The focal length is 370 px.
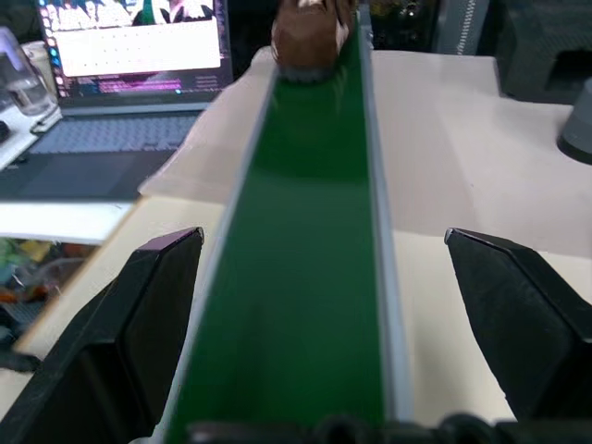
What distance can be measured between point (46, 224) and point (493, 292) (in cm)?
46.2

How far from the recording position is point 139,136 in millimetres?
519

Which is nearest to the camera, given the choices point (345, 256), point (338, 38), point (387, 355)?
point (387, 355)

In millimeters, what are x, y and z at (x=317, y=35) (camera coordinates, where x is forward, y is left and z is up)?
(269, -15, 137)

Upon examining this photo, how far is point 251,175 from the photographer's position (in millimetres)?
205

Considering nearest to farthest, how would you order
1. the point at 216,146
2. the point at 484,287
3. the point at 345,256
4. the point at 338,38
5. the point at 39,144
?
the point at 484,287
the point at 345,256
the point at 338,38
the point at 216,146
the point at 39,144

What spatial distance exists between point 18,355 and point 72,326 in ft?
0.64

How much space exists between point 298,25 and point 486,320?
0.25 metres

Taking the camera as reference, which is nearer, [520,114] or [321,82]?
[321,82]

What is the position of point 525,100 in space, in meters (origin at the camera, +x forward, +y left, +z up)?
(0.381, -0.240, 0.128)

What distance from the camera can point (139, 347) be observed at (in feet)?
0.21

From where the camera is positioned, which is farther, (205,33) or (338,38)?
(205,33)

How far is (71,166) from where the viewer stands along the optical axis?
478 mm

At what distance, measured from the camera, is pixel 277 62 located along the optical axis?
0.29m

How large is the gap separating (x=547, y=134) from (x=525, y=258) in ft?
1.16

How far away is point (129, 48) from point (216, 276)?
0.54m

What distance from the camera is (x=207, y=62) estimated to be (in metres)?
0.54

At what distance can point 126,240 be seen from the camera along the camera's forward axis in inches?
11.37

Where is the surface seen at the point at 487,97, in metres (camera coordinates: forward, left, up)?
(0.412, -0.216, 0.141)

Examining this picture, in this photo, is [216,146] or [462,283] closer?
[462,283]

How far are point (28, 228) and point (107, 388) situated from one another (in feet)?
1.45

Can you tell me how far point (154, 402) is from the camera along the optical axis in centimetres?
6.9

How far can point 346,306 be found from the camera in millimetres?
141
